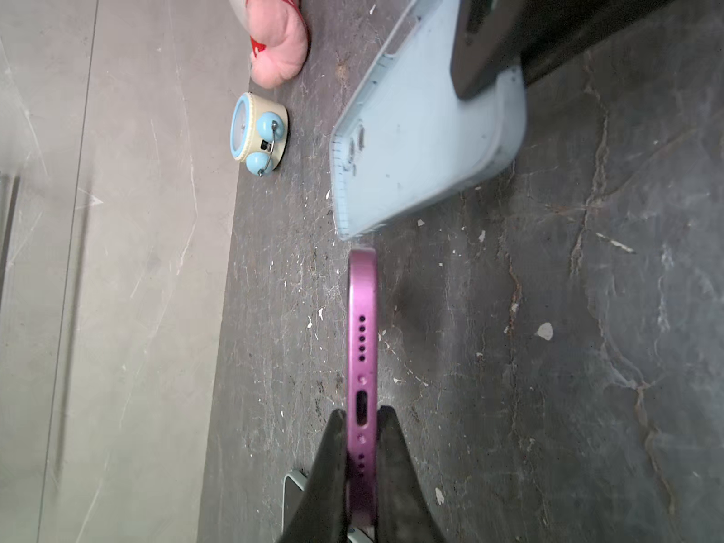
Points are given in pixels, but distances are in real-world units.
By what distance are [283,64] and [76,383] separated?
55.1 centimetres

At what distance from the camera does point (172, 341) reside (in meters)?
0.562

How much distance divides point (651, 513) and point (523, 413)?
0.158 ft

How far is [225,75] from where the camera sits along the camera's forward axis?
22.17 inches

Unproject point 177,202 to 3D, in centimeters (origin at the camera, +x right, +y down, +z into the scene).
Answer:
(-33.0, -11.6, 54.2)

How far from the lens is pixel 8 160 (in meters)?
0.418

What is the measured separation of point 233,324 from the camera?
52.0cm

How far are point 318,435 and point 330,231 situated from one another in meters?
0.179

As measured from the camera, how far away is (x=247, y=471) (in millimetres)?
423

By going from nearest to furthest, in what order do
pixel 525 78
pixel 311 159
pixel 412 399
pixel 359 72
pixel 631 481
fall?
pixel 525 78 < pixel 631 481 < pixel 412 399 < pixel 359 72 < pixel 311 159

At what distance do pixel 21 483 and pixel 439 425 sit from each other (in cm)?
65.6

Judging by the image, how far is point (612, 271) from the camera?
0.125 metres

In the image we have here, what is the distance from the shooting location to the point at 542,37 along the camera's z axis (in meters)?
0.080

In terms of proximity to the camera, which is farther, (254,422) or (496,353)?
(254,422)

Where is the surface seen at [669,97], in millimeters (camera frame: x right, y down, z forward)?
(118, -62, 113)

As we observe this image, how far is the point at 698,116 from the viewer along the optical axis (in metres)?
0.107

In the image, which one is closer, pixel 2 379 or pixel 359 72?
pixel 359 72
